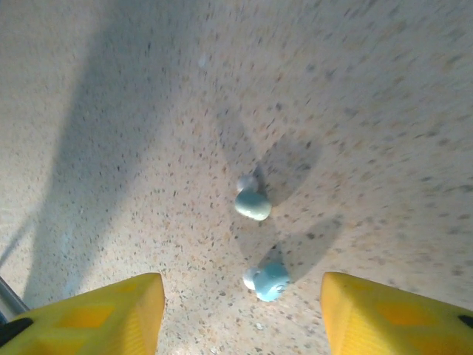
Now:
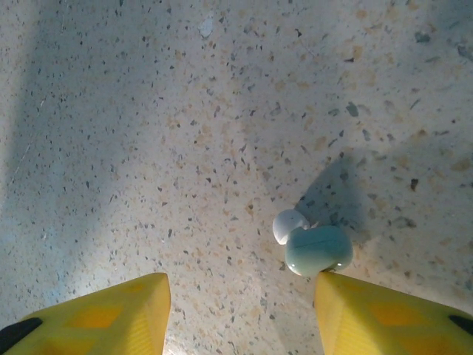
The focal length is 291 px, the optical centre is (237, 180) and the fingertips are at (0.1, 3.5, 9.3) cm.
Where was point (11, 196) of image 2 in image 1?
[56, 185]
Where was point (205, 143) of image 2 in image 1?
[199, 132]
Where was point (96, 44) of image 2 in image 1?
[130, 73]
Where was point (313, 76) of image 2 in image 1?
[259, 89]
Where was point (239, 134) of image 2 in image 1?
[219, 124]
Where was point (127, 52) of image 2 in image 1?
[151, 78]
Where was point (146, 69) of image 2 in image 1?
[163, 88]
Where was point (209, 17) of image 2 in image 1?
[203, 55]
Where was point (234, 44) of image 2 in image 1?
[217, 71]
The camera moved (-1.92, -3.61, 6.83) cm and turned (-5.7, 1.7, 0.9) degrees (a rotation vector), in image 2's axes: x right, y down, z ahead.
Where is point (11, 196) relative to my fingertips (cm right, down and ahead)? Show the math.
In image 1: (56, 185)
Lens distortion: small
Without the rotation = (56, 185) rotated by (5.7, -1.7, -0.9) degrees = (43, 159)
Parallax in y = 159 - 196 = -37 px
Pixels from centre = 159 - 180 = -21 px
Depth = (focal length * move down - pixels from centre * move ahead) / parallax = (291 * (-3.61) - (-21) * 6.83) / (-37) = (-1050.51 - (-143.43)) / (-37) = -907.08 / (-37) = 24.5 cm
Right of the camera: about -19.4 cm
Down from the camera: about 1.4 cm
From the fingertips = (right, down, depth) - fingertips = (-19.4, 1.4, 24.5) - (0.1, 3.5, 9.3) = (-19.5, -2.1, 15.2) cm
Would closing now pinch that exact spot? no
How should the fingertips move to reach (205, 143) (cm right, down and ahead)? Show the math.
In image 1: (199, 132)
Lens distortion: small
Without the rotation = (199, 132) rotated by (5.7, -1.7, -0.9) degrees = (188, 102)
Parallax in y = 102 - 143 = -41 px
Pixels from centre = 102 - 180 = -78 px
Depth = (focal length * move down - pixels from centre * move ahead) / parallax = (291 * (-3.61) - (-78) * 6.83) / (-41) = (-1050.51 - (-532.74)) / (-41) = -517.77 / (-41) = 12.6 cm
Right of the camera = (x - centre x) * depth / focal length = (205 - 237) * 12.6 / 291 = -1.4 cm
Down from the camera = (y - centre y) * depth / focal length = (143 - 180) * 12.6 / 291 = -1.6 cm
From the fingertips = (right, down, depth) - fingertips = (-1.4, -1.6, 12.6) - (0.1, 3.5, 9.3) = (-1.5, -5.1, 3.3) cm
Would closing now pinch that exact spot? no
